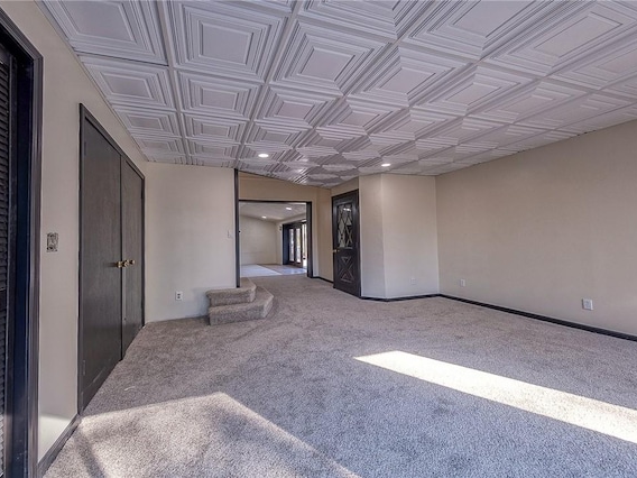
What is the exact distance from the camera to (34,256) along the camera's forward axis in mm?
1298

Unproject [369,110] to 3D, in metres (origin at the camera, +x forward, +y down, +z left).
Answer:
(2.75, -1.21, -0.48)

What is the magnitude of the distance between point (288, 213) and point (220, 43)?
996 centimetres

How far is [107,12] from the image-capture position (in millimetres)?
1496

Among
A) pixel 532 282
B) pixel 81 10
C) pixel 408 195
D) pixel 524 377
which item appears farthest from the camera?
pixel 408 195

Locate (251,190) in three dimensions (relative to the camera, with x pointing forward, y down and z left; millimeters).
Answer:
(7658, -1299, 1789)

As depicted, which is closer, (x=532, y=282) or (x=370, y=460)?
(x=370, y=460)

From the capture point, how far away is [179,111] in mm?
2630

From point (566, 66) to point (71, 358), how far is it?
3891 millimetres

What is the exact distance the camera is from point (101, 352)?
225cm

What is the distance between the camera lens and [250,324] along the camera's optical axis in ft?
12.8

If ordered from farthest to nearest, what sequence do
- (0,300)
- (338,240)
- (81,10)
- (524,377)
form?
(338,240) > (524,377) > (81,10) > (0,300)

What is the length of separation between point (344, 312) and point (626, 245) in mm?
3400

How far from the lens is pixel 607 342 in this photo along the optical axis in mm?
3159

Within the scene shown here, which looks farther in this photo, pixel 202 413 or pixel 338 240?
pixel 338 240

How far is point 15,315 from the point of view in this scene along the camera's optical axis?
124 centimetres

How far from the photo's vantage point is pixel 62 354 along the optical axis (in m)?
1.61

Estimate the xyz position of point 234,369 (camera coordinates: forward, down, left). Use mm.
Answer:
(2560, 1162, 748)

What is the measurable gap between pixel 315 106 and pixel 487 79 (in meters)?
1.38

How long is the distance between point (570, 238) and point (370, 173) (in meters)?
3.01

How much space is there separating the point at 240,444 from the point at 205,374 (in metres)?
1.03

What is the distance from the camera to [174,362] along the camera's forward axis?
2.70m

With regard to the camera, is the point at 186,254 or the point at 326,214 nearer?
the point at 186,254
